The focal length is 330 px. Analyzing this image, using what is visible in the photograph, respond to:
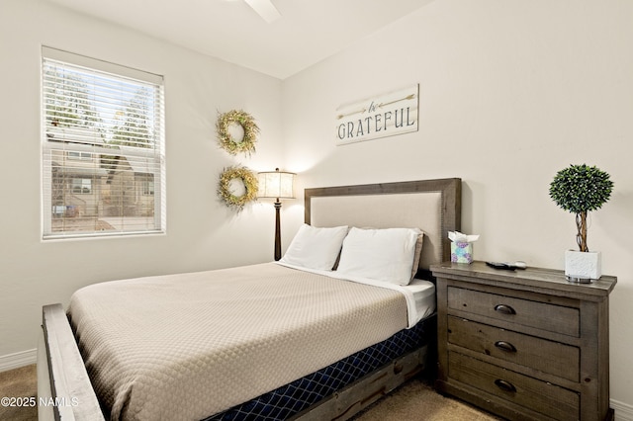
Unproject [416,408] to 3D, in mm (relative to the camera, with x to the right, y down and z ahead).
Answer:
(569, 1125, 1878)

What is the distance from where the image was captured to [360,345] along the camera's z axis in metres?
1.68

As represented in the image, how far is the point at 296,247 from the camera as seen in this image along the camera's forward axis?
9.76ft

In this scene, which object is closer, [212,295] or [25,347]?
[212,295]

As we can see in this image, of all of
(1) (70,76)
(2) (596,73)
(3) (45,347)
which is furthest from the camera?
(1) (70,76)

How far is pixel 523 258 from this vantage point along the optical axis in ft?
6.82

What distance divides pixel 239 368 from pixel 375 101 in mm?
2443

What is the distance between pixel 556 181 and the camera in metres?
1.71

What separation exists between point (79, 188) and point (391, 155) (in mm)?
2561

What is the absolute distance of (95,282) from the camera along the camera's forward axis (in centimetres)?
267

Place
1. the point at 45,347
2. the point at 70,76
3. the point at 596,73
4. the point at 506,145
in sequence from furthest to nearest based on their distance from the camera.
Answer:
the point at 70,76 → the point at 506,145 → the point at 596,73 → the point at 45,347

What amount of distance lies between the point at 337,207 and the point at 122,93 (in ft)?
7.01

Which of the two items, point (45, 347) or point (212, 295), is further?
point (212, 295)

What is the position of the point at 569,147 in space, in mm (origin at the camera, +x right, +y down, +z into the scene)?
(1460, -363, 1913)

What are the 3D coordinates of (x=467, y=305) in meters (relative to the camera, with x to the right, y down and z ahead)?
(0.87, 0.55, 1.90)

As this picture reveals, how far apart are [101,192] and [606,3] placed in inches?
143

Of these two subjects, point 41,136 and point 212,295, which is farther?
point 41,136

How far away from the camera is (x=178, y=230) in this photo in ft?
10.2

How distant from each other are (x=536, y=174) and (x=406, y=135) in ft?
3.31

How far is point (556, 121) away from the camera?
1.96 m

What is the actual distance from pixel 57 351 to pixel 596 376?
89.5 inches

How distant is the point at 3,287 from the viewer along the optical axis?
230cm

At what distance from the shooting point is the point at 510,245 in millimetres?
2133
